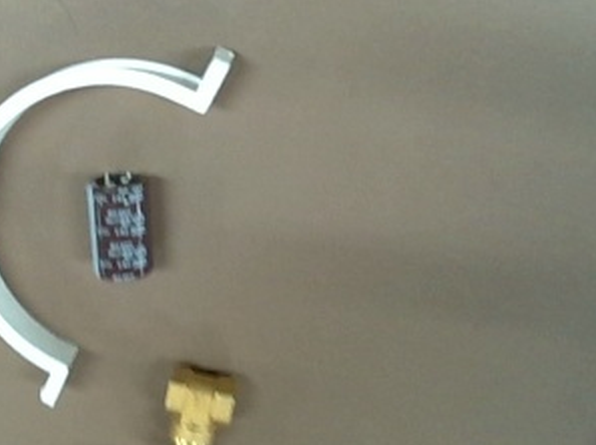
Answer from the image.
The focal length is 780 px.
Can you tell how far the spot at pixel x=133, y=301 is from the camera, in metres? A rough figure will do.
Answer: Roughly 0.40 m from the viewpoint.
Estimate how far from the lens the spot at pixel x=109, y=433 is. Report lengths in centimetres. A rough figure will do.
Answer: About 42 cm from the camera.
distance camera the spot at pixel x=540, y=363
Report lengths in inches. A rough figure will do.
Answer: Close to 16 in.
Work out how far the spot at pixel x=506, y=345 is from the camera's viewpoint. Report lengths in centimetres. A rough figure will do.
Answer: Somewhere near 41 cm.
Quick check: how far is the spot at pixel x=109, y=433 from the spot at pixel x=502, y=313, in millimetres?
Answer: Estimated: 218 mm.
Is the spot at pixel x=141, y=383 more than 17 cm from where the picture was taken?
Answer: yes
